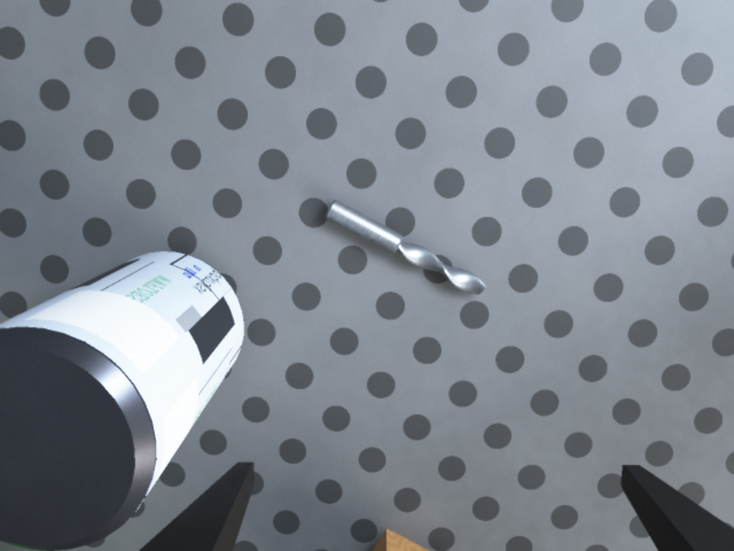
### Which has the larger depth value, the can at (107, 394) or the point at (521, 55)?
The point at (521, 55).

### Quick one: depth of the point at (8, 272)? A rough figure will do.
29 centimeters.

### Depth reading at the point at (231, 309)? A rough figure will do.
27 centimeters.

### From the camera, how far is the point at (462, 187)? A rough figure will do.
27 centimeters.

